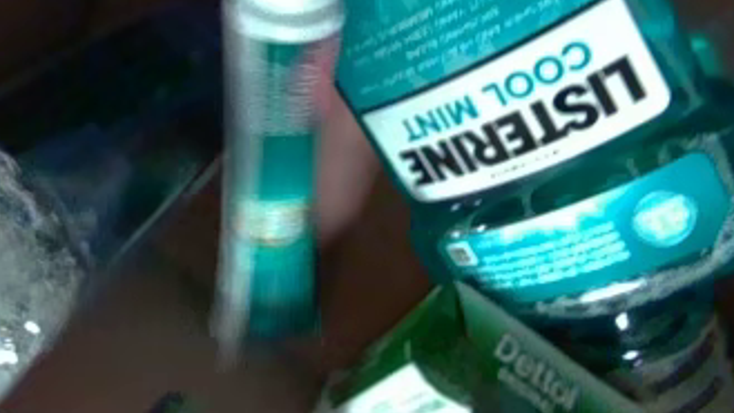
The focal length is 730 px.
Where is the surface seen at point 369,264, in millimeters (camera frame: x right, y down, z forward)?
(0, 17, 215)

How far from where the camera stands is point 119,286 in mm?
217

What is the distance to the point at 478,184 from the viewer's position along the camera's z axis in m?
0.15

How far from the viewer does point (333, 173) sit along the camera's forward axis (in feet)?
0.66

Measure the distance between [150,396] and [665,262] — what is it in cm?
13.7

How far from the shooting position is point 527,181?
0.15 metres

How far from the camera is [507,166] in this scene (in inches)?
5.85

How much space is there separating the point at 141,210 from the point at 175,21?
0.176 feet

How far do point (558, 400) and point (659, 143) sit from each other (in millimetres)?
59

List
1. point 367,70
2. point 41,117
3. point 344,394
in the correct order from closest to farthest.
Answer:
point 41,117, point 367,70, point 344,394

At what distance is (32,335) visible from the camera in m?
0.12

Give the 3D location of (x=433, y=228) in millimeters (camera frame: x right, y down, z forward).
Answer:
(15, 5, 166)

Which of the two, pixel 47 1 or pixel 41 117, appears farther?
pixel 47 1

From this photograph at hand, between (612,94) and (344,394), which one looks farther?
(344,394)

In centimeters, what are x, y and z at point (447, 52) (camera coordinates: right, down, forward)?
(1.5, -3.0, 14.0)

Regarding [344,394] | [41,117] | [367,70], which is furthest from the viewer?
[344,394]

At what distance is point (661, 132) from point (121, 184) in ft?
0.33

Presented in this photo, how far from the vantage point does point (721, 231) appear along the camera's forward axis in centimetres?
14.4

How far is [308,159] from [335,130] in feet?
0.11

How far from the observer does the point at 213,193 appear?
215 millimetres

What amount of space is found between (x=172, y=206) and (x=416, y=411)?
72 millimetres

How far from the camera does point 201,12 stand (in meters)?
0.17

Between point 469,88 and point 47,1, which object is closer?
point 469,88
